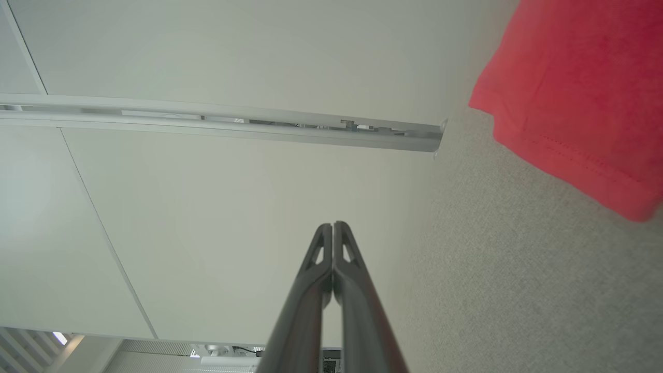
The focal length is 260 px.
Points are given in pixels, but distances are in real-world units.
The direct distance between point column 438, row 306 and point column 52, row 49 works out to 937 millimetres.
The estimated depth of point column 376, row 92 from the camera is 623 millimetres.
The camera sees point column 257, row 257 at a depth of 863 millimetres.
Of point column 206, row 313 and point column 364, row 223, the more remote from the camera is point column 206, row 313.
